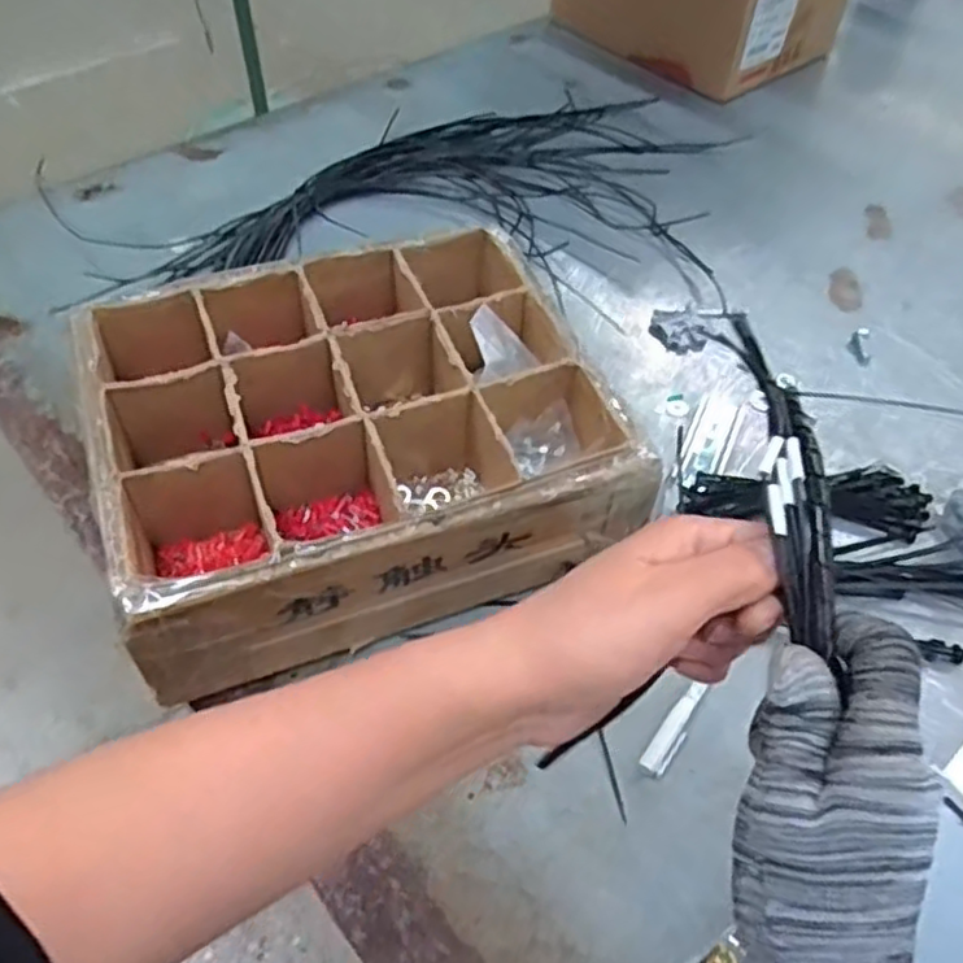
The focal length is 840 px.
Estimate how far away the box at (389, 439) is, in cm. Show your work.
Opposite edges: (113, 598), (654, 456)
True span: about 39.8 cm
Span in pixels = sqrt((654 - 113)^2 + (598 - 456)^2) = 559 px
Depth = focal length * true span / span in pixels = 840 * 39.8 / 559 = 59.8 cm
